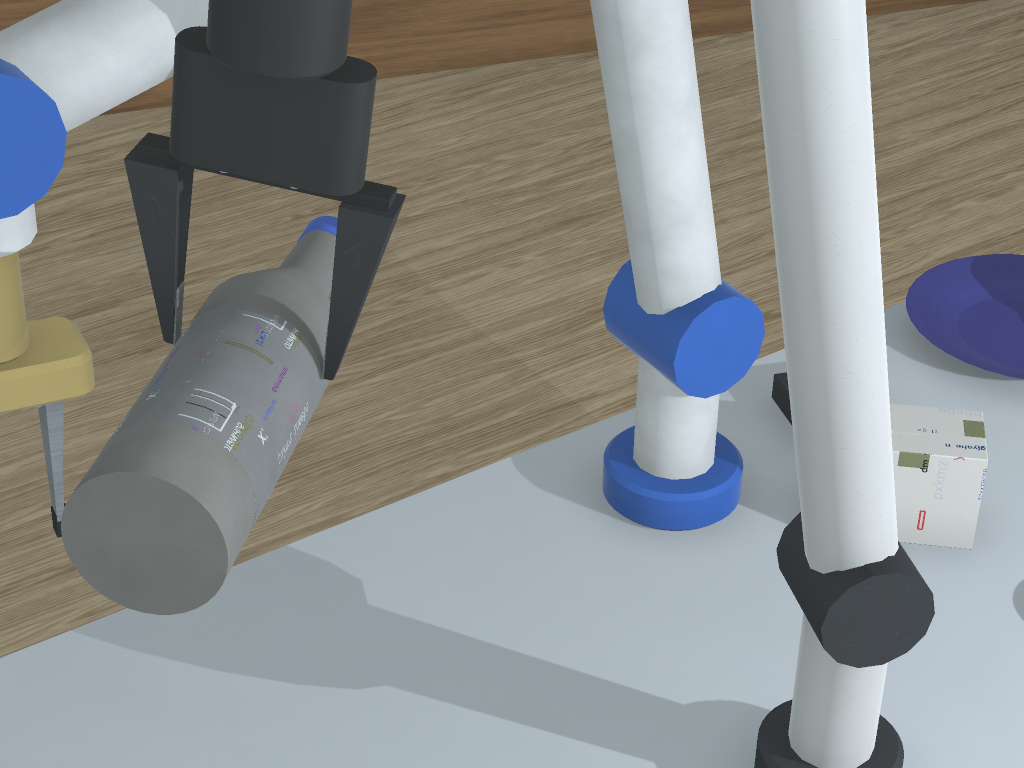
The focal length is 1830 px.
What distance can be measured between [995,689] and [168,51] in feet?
2.291

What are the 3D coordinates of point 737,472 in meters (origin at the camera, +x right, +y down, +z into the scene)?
(0.173, 0.068, 1.411)

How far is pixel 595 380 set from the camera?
2.856 metres

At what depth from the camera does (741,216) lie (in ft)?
10.913

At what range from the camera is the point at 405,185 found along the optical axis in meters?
3.417

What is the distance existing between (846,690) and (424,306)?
1993 millimetres

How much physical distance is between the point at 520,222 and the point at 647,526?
1.937 m

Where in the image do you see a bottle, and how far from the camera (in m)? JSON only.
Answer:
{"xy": [207, 438], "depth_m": 0.809}

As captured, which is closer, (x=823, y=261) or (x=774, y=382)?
(x=823, y=261)

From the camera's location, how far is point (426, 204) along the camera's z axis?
3.353 metres

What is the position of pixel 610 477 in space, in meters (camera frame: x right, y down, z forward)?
(0.076, 0.072, 1.411)

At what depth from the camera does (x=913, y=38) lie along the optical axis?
4.050 m

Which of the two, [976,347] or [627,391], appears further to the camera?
[627,391]

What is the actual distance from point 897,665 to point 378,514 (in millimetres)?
408

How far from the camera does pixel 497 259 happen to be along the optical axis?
3181 mm

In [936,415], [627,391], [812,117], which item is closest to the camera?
[812,117]

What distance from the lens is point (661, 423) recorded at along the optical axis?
1.376 m

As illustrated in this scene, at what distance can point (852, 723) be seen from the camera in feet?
3.675
